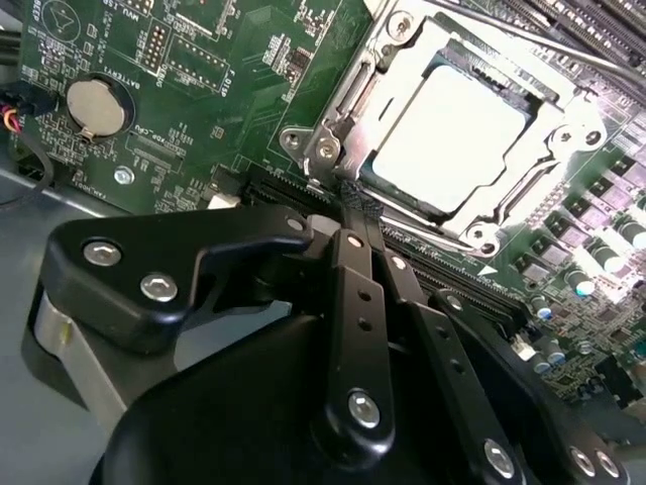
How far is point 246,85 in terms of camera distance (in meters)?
0.139

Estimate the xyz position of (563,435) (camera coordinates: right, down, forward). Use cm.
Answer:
(4.9, 4.0, 8.0)

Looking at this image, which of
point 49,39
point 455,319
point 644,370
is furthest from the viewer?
point 644,370

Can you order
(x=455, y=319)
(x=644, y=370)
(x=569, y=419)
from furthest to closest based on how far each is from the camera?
(x=644, y=370)
(x=455, y=319)
(x=569, y=419)

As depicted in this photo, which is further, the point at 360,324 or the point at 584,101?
the point at 584,101

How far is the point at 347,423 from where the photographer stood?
0.193 ft

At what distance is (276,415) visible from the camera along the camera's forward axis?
0.064 metres

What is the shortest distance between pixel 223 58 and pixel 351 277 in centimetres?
9.0

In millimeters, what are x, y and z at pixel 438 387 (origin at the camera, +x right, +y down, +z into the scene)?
(22, 28, 76)

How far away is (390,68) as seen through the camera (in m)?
0.128

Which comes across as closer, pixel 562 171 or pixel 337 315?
pixel 337 315

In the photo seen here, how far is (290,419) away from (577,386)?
0.216m

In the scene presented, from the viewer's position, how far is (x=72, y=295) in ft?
0.224

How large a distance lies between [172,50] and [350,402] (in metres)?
0.127

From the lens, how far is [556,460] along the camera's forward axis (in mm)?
76

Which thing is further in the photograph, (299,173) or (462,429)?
(299,173)

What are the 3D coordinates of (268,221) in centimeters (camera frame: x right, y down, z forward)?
(-1.4, -0.5, 10.8)

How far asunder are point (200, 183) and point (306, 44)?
0.067 m

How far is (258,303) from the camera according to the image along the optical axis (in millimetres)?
111

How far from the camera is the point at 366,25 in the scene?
0.418ft

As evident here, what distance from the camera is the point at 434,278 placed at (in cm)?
17.9

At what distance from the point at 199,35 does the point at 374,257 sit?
0.093 meters

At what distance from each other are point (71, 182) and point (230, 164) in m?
0.068
